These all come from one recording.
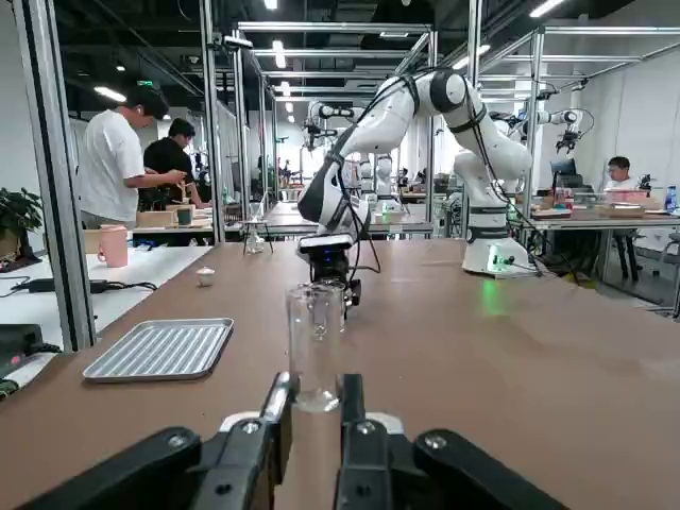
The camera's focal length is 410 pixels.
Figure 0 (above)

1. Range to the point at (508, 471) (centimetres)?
I'd say 9.1 cm.
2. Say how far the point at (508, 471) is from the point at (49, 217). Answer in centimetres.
I'd say 80.0 cm.
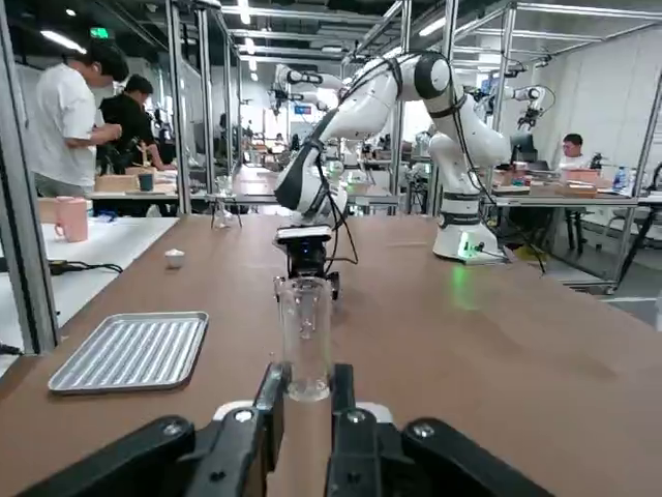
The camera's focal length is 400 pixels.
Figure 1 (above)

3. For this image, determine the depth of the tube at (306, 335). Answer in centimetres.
14.4 cm or so.
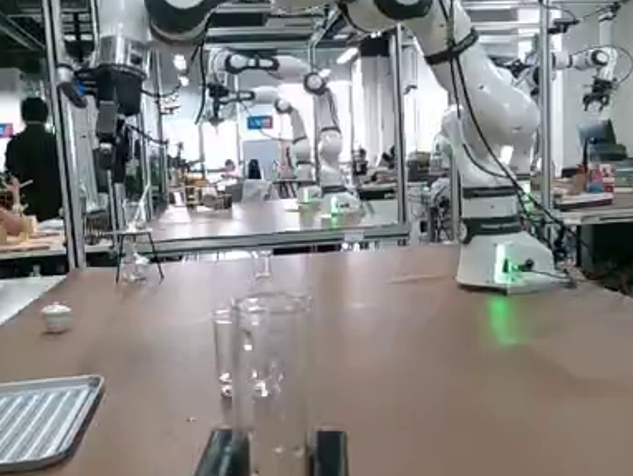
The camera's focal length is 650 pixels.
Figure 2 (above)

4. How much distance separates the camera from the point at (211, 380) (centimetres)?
84.4 cm or so.
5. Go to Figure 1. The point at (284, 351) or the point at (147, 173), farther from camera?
The point at (147, 173), I'd say.
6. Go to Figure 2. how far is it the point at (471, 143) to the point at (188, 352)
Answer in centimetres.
About 71.5 cm.
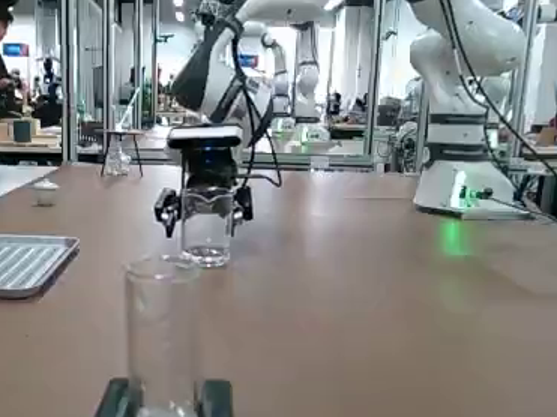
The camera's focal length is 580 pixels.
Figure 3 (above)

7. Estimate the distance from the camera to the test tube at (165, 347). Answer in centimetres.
Depth: 13.9 cm.
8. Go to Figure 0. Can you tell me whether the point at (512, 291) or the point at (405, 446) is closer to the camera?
Going with the point at (405, 446).
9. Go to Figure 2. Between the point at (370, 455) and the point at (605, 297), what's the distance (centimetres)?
I'd say 75.9 cm.
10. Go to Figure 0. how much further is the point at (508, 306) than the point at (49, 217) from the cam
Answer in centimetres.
About 28.3 cm further away.
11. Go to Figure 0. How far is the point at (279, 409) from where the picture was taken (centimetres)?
Close to 12.2 cm.
